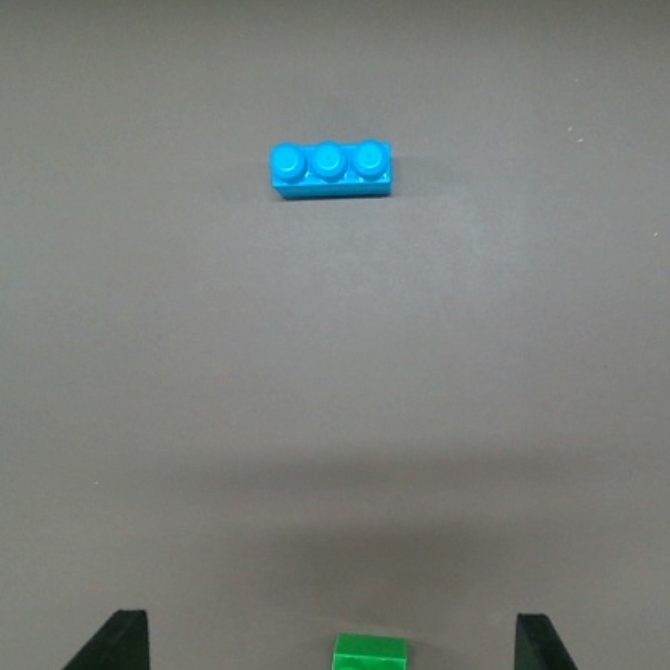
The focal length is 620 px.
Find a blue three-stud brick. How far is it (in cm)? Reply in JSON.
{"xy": [327, 169], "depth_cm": 47.1}
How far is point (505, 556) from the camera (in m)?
0.55
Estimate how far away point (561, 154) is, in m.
0.52
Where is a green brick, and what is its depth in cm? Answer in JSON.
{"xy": [366, 661], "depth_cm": 52.3}
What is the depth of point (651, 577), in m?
0.55
